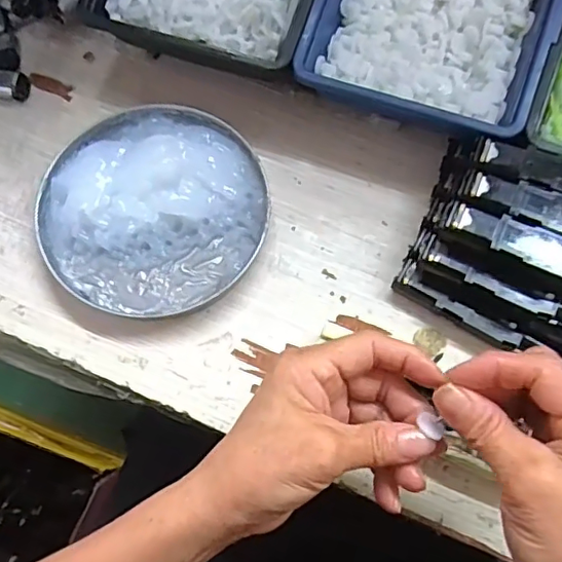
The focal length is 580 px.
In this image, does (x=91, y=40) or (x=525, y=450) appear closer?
(x=525, y=450)

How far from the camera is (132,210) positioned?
373 millimetres

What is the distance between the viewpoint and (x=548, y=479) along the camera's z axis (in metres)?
0.216

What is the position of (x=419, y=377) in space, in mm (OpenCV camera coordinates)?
(64, 44, 265)

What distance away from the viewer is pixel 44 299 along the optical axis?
1.229 feet

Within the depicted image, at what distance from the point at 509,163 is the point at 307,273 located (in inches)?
5.38

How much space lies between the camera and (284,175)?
403mm

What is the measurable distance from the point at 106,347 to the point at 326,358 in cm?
16.6

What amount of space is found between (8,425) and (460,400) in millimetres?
562

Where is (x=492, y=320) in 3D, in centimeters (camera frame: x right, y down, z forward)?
(12.8, 2.4, 35.1)

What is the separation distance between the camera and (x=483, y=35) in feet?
1.267

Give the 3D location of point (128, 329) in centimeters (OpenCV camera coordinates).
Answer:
(-9.6, 3.1, 36.9)

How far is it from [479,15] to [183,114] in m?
0.207

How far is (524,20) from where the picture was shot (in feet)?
1.245

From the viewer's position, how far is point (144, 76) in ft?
1.404

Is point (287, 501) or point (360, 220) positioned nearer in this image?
point (287, 501)

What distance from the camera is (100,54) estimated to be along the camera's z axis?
43.5cm

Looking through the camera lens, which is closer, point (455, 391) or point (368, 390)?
point (455, 391)

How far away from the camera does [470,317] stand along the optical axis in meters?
0.348

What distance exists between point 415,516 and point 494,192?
192 mm

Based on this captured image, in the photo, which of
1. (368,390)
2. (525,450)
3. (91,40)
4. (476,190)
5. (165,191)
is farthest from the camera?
(91,40)

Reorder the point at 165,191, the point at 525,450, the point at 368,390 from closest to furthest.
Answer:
the point at 525,450, the point at 368,390, the point at 165,191
